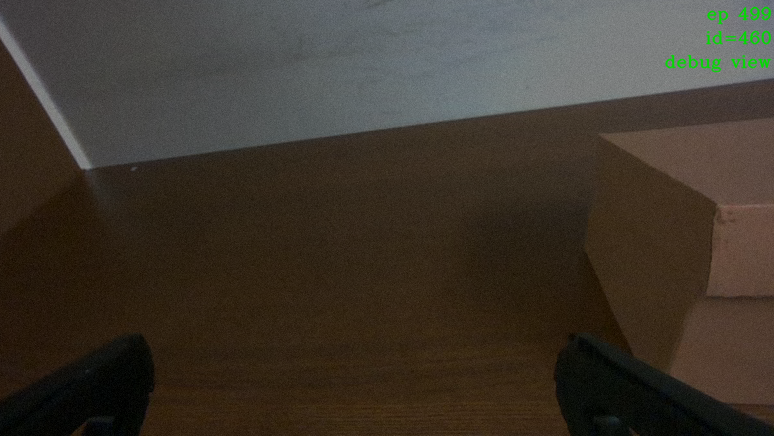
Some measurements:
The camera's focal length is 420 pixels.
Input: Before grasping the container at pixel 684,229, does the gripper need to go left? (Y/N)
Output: N
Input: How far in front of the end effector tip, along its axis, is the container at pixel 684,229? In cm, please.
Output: Around 9.3 centimetres forward.
